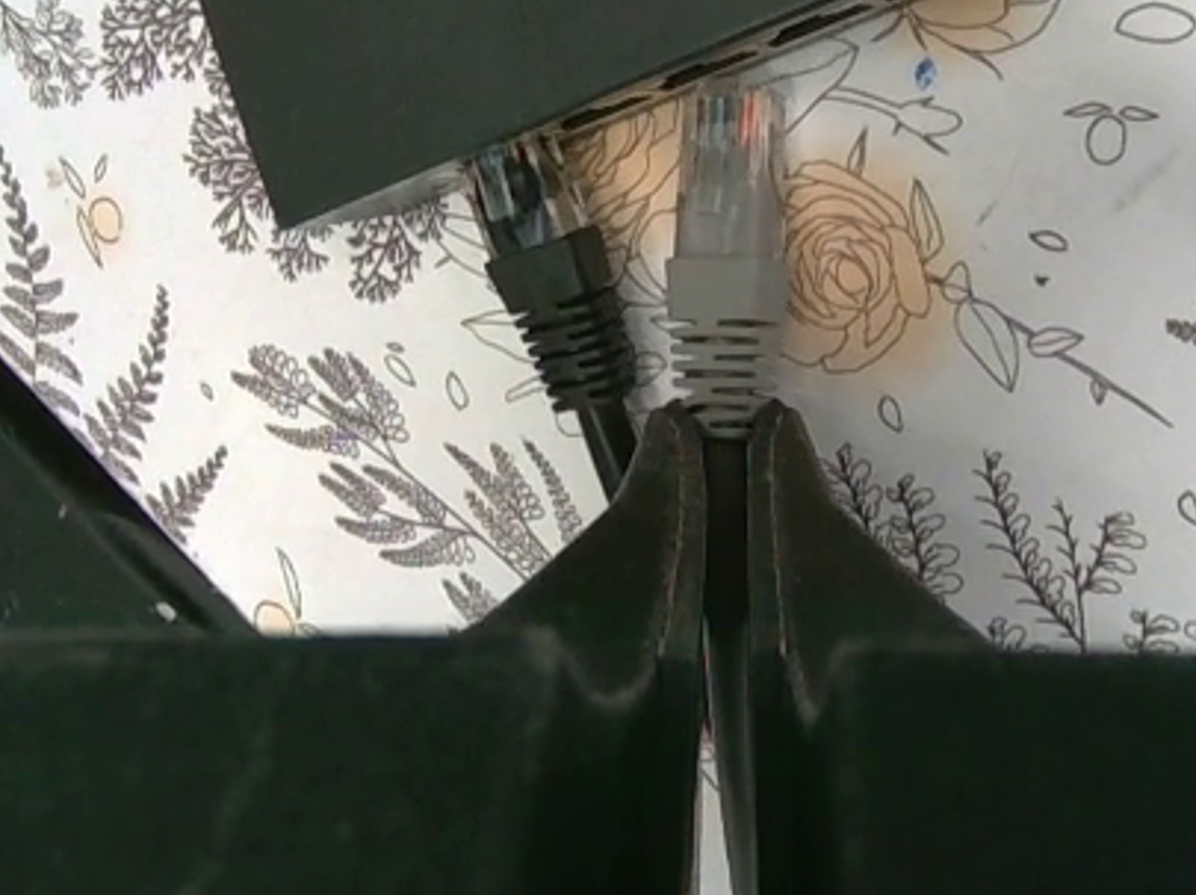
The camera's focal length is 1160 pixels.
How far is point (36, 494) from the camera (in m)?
0.21
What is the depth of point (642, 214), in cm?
15.6
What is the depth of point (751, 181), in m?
0.14
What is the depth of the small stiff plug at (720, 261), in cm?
14.0
